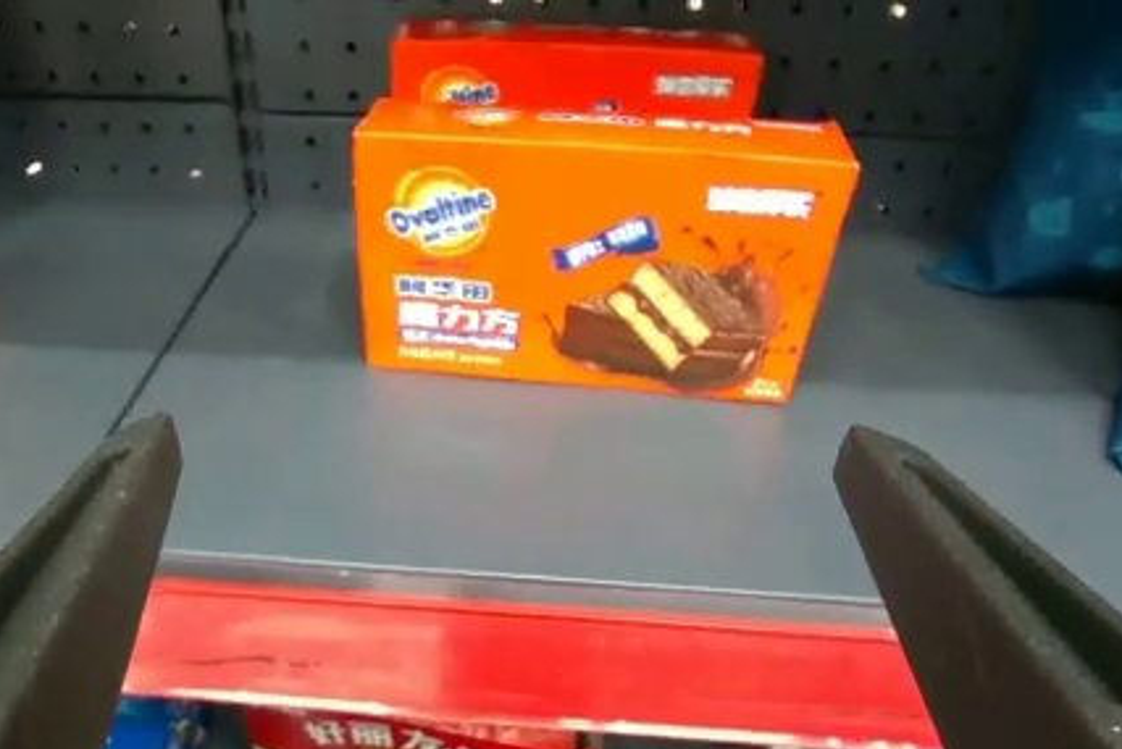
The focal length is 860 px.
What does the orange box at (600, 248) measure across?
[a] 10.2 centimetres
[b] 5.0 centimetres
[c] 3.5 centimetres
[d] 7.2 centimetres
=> a
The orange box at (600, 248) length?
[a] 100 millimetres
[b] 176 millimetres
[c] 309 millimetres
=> b
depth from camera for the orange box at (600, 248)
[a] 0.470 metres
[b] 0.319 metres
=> b
